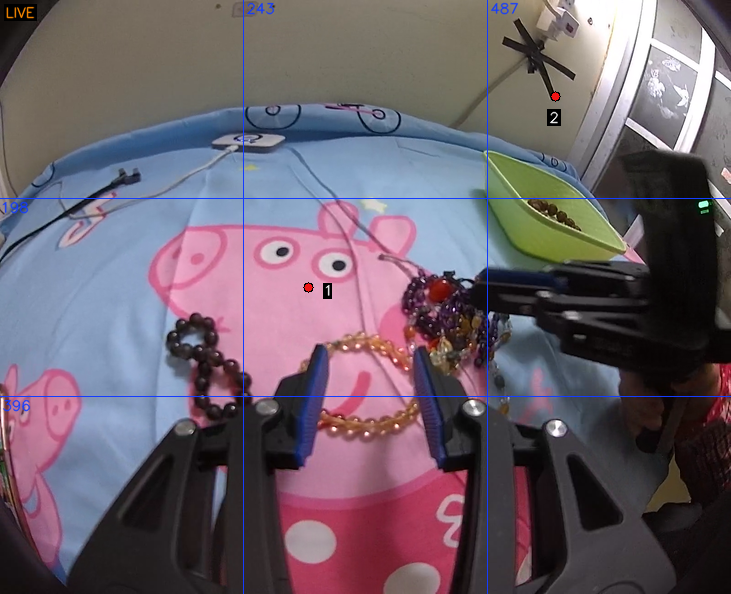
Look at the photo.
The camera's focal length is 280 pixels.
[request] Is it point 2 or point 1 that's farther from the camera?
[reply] Point 2.
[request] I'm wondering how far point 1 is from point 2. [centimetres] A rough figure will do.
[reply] 65 centimeters or so.
